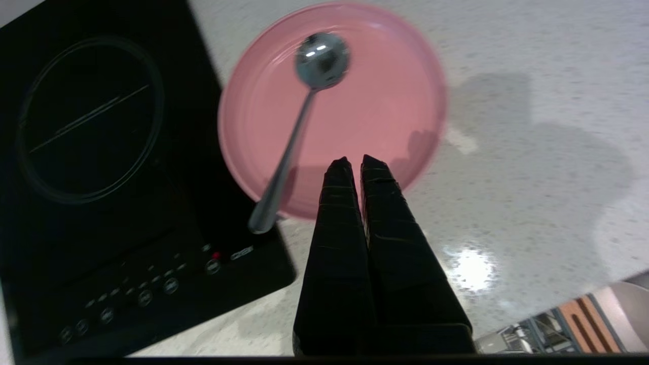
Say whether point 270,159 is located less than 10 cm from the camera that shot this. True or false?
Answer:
false
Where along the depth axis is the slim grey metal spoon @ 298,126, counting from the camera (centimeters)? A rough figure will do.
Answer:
Approximately 31 cm.
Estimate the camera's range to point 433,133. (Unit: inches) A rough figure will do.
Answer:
About 11 in.
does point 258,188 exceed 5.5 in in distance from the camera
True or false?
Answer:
true
